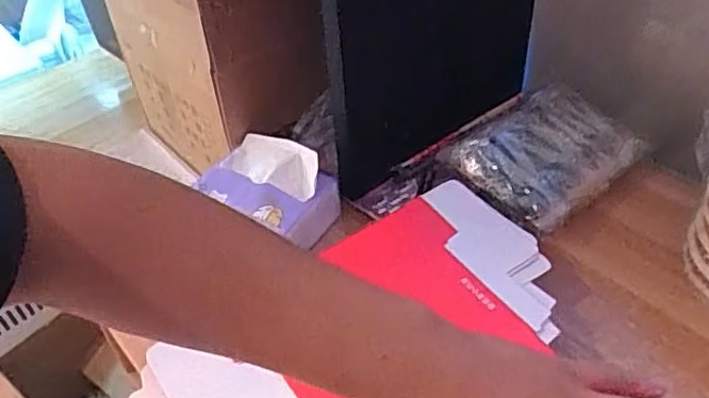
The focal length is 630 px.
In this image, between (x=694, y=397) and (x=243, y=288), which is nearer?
(x=243, y=288)

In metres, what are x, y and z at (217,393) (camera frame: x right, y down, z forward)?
(-0.107, 0.152, 0.495)

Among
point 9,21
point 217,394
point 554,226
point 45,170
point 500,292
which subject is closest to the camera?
point 45,170

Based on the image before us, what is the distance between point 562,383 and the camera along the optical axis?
30.9 centimetres

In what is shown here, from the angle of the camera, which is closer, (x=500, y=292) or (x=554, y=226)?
(x=500, y=292)

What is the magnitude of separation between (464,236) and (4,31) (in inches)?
49.96

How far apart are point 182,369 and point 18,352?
0.96 m

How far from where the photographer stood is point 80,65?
1.11 m

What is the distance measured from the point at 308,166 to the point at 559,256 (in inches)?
10.52

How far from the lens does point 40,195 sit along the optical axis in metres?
0.27

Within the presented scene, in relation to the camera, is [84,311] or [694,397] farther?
[694,397]

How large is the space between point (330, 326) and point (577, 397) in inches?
4.93

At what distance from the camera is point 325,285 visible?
29.5 centimetres

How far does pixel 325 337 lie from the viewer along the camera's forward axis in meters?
0.28

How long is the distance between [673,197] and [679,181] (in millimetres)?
24

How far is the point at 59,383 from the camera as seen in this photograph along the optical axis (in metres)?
1.29

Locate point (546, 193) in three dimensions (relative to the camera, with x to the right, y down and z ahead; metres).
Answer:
(0.199, -0.006, 0.653)

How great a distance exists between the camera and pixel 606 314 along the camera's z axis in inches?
23.21

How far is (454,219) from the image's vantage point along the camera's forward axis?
59.6cm

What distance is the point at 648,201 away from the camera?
73.0 cm

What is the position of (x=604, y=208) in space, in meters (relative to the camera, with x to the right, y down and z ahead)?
(0.276, 0.010, 0.699)

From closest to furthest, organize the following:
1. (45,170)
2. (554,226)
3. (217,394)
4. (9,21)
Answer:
(45,170) < (217,394) < (554,226) < (9,21)

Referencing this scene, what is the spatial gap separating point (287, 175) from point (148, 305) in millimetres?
390
